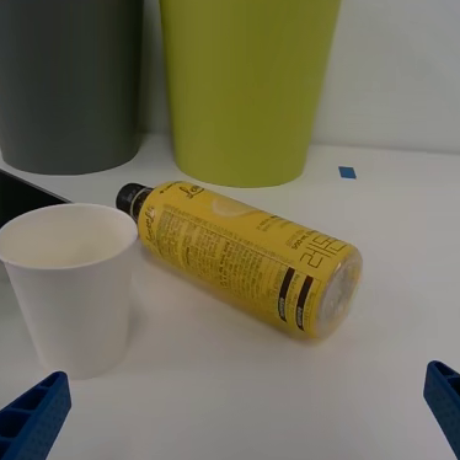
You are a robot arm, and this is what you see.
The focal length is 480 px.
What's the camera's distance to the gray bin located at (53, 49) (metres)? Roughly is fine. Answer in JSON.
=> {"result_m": 0.46}
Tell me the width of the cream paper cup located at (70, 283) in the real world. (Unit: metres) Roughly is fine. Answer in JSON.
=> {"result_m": 0.06}
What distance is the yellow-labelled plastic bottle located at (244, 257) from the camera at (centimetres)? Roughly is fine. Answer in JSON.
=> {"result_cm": 31}
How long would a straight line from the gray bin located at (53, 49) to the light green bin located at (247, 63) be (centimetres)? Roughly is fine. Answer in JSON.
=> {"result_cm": 19}
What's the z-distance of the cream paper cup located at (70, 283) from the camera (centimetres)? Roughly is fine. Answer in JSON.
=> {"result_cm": 23}
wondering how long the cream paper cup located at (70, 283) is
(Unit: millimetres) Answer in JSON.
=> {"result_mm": 100}
